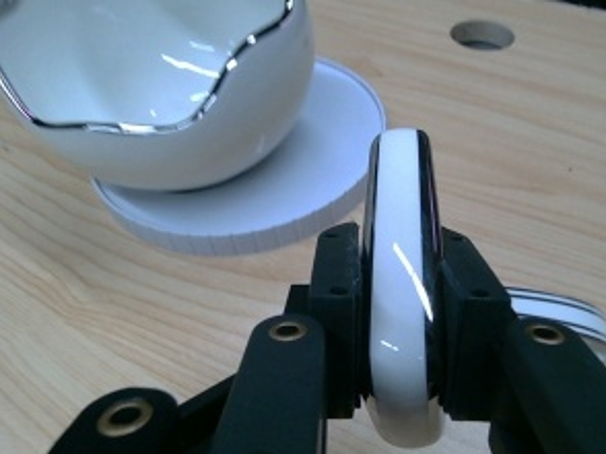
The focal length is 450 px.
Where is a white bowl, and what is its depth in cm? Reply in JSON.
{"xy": [155, 87], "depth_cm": 24.3}
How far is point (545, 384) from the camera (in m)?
0.060
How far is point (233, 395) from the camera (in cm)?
5.9
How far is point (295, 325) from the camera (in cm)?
7.5
